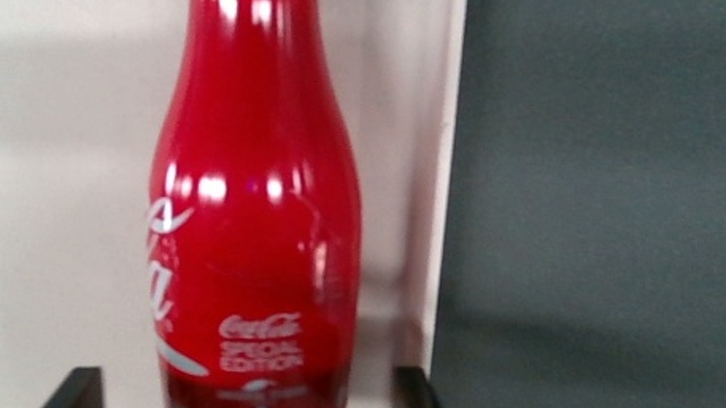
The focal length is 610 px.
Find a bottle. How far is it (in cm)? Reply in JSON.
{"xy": [258, 210], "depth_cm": 12.7}
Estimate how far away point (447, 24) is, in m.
0.161
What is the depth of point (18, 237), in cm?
20.1
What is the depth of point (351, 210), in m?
0.141
